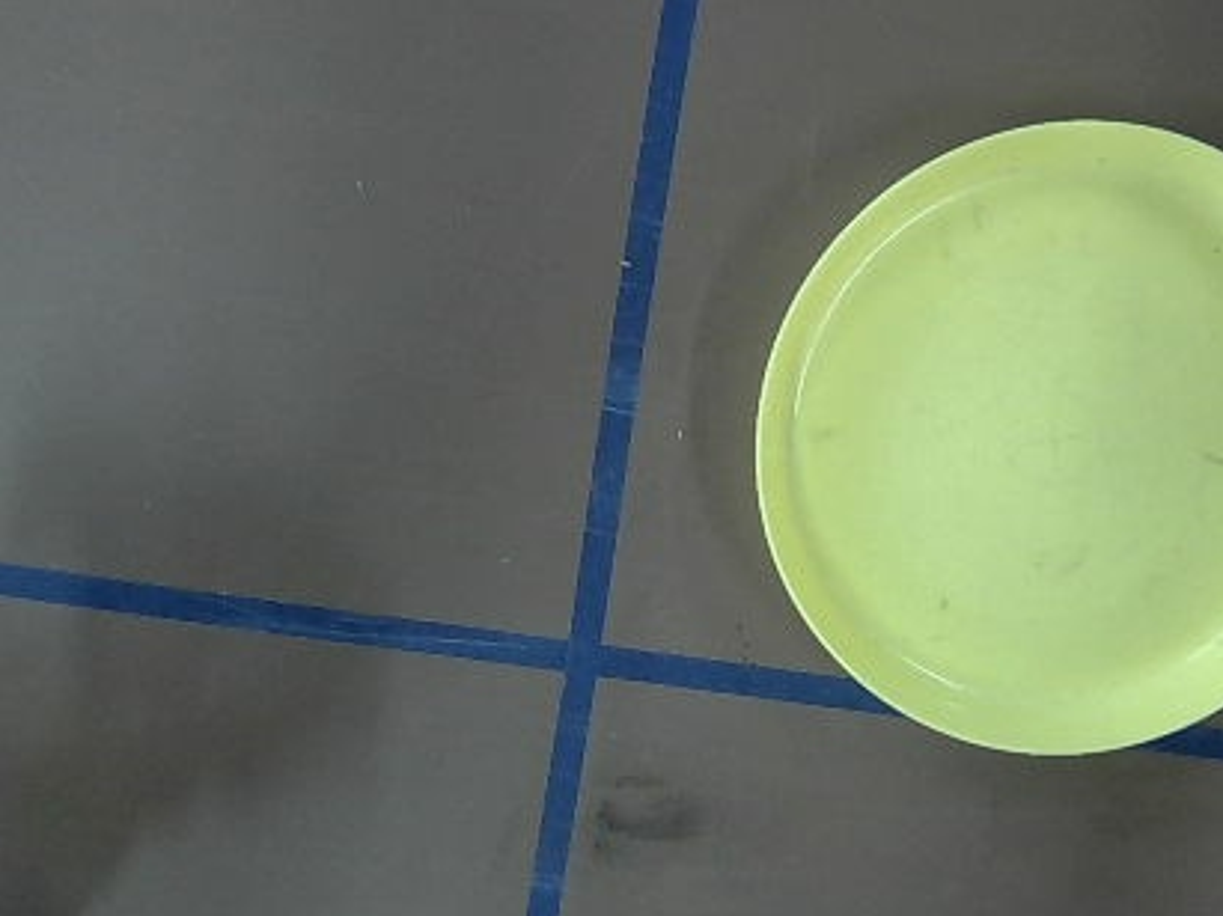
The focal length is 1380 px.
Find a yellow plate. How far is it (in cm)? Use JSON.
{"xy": [1069, 420], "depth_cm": 40.6}
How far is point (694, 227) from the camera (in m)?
0.40
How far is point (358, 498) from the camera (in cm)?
40.5
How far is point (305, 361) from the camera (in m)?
0.40
